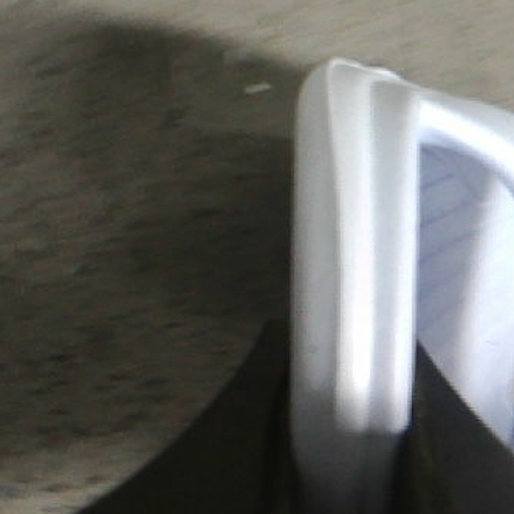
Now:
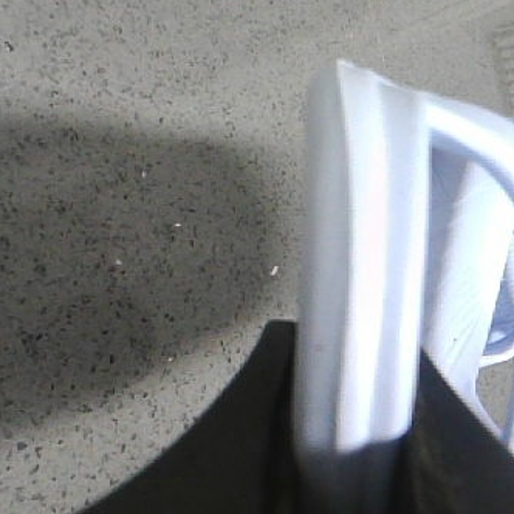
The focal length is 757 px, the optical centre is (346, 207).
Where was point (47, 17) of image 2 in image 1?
out of view
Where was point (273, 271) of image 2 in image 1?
hidden
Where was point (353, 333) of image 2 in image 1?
moved
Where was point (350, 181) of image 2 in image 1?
moved
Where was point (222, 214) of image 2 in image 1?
hidden
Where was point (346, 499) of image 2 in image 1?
moved
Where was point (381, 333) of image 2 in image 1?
moved
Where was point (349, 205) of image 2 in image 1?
moved
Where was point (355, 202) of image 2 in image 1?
moved
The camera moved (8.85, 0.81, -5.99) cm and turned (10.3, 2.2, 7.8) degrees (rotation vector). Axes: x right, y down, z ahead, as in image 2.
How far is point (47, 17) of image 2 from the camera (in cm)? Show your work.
In image 1: out of view, so can't triangulate
Estimated depth ≈ 30.1 cm
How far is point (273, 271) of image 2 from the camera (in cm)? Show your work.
In image 1: hidden, so can't triangulate
Estimated depth ≈ 36.9 cm
